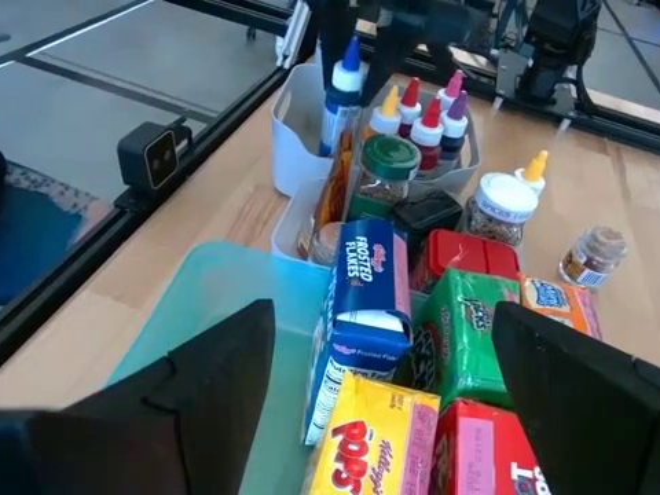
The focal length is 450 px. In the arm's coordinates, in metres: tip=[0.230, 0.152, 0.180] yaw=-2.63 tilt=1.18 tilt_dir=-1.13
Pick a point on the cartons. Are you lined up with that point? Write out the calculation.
Cartons: pixel (439, 371)
Spot straight below the gripper: (344, 443)
Gap right in the image ~ 0.052 m
Gap up in the image ~ 0.052 m
Image right, in the arm's axes = (cos(yaw), sin(yaw)) = (cos(-2.63), sin(-2.63)) = (-0.872, -0.490)
Image up, in the arm's axes = (-sin(yaw), cos(yaw)) = (0.490, -0.872)
Move = gap right * image right + gap up * image up = 0.052 * (-0.872, -0.490) + 0.052 * (0.490, -0.872) = (-0.020, -0.071) m
New position = tip + move = (0.230, 0.152) + (-0.020, -0.071) = (0.210, 0.081) m
Distance to move = sqrt((-0.020)**2 + (-0.071)**2) = 0.074 m
Lined up (within 0.02 m)? 0.074 >= 0.02, so no
